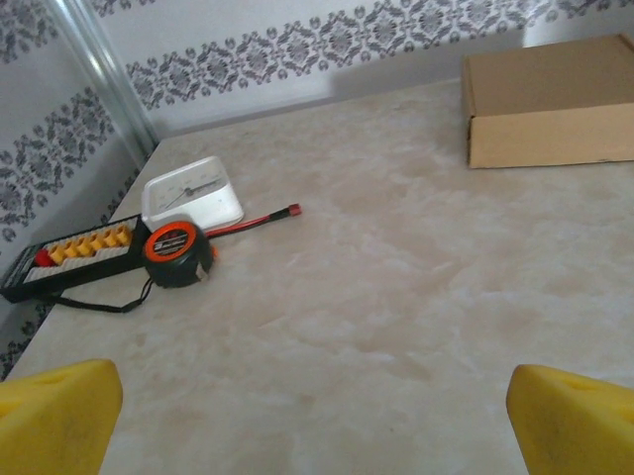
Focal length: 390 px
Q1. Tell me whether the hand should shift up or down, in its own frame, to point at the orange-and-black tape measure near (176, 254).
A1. Down.

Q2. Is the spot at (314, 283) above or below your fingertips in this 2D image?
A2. Above.

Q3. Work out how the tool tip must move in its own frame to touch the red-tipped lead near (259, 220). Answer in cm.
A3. Left 5.1 centimeters; down 7.3 centimeters; forward 27.1 centimeters.

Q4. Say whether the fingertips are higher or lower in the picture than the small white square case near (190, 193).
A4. Lower.

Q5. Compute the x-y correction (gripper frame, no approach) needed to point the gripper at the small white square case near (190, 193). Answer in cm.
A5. Left 12.1 centimeters; down 5.4 centimeters.

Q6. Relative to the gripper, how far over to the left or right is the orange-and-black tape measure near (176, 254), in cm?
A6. Left 10.9 centimeters.

